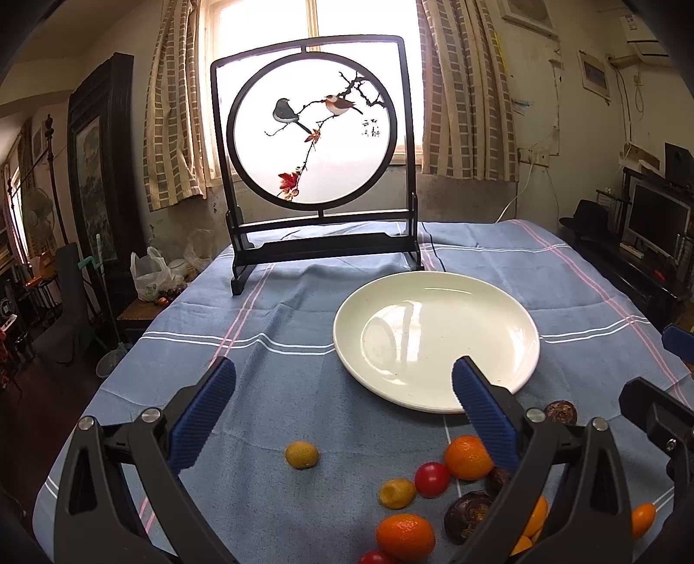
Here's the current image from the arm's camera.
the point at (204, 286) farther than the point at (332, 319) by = 0.099 m
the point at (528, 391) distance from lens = 0.221 m
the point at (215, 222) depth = 1.220 m
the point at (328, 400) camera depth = 0.256 m
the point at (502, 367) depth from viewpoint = 0.256 m
